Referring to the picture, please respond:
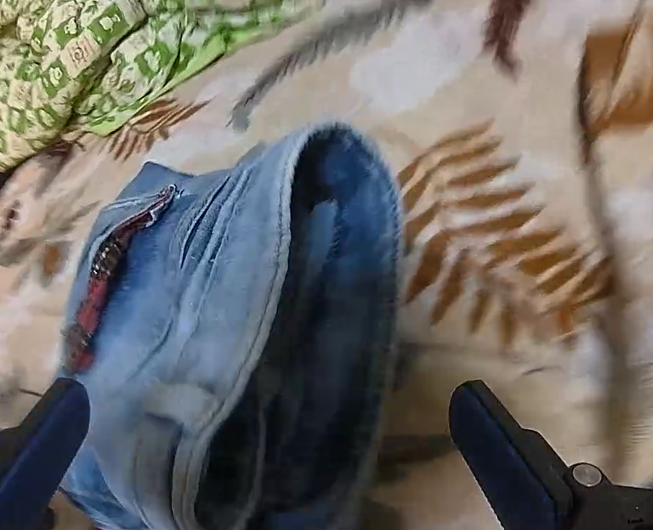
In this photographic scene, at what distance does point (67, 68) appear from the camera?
40.6 cm

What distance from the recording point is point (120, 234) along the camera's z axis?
21.0cm

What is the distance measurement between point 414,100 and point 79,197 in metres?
0.35

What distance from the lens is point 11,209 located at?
507 mm

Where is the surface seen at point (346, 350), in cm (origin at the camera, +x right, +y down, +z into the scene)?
(0.9, 3.8, 19.3)

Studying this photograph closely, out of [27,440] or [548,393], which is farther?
[548,393]

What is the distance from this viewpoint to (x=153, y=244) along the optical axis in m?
0.20

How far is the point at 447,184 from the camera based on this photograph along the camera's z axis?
0.25 meters

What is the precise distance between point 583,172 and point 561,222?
0.04 m

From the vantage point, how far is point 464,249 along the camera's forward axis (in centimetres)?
22.7

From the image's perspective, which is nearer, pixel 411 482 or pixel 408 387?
pixel 411 482

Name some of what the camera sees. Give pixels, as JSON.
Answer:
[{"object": "pants", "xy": [237, 335]}]

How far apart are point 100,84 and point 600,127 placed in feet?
1.71

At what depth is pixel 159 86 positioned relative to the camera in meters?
0.43

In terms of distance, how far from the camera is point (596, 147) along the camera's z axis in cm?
20.5

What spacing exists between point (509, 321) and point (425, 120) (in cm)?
14.3

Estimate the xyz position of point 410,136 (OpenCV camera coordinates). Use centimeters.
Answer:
(5.7, -8.3, 27.3)

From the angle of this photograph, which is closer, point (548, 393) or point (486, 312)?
point (548, 393)
